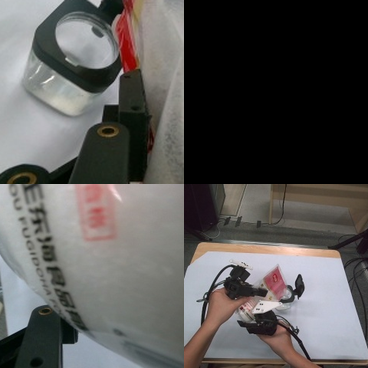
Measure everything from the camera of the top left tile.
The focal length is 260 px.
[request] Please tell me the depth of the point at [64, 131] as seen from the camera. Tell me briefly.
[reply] I'd say 267 millimeters.
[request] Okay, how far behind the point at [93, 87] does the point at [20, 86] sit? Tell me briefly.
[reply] The point at [20, 86] sits 64 millimeters further back.
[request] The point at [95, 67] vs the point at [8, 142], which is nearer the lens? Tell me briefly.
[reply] It's the point at [8, 142].
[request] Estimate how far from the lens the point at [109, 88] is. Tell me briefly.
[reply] 304 millimeters from the camera.
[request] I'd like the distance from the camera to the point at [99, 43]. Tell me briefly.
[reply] The camera is 324 millimeters from the point at [99, 43].
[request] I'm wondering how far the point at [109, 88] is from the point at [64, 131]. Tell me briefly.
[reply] Straight line: 75 millimeters.
